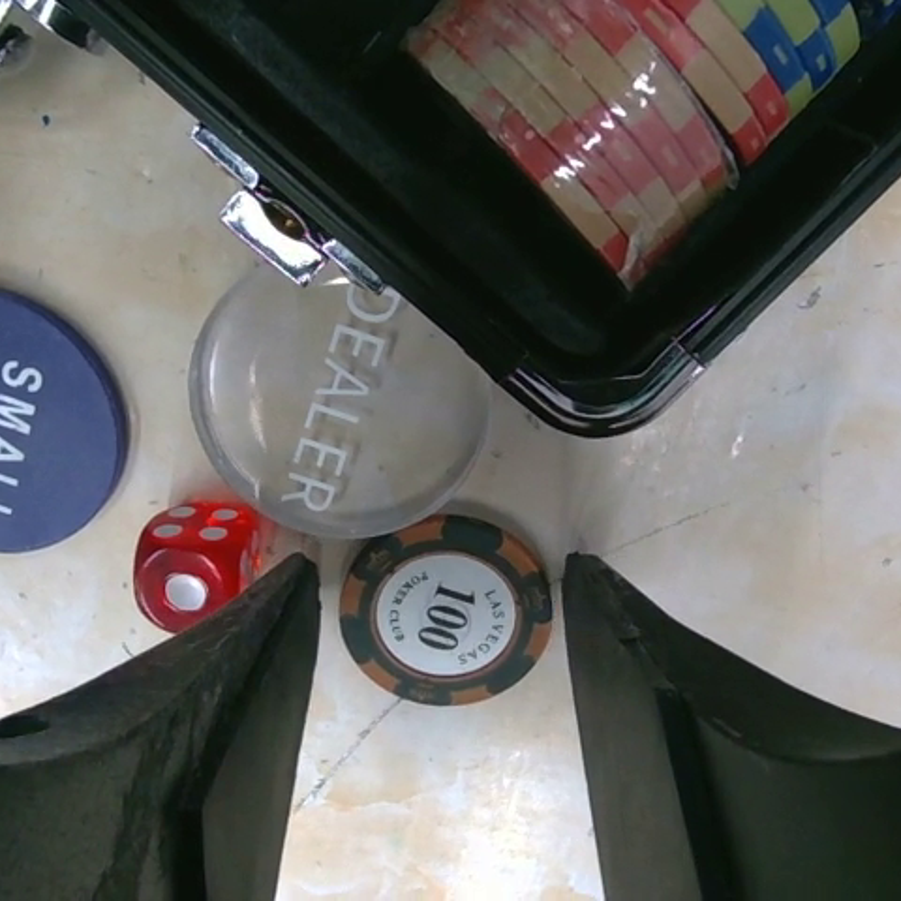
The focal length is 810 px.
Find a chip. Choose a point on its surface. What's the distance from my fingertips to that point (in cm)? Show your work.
Where the fingertips would meet: pixel (444, 568), depth ~ 14.9 cm
Chip: pixel (445, 605), depth ~ 14.7 cm
Forward = object depth - fingertip depth = 14.7 - 14.9 = -0.2 cm
Right of the fingertips ~ 0.0 cm
Down from the fingertips ~ 0.7 cm
Total distance = sqrt(forward**2 + right**2 + down**2) = sqrt((-0.2)**2 + 0.0**2 + 0.7**2) = 0.7 cm
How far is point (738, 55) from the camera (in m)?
0.080
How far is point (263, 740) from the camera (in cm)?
11.0
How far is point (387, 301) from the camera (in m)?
0.133
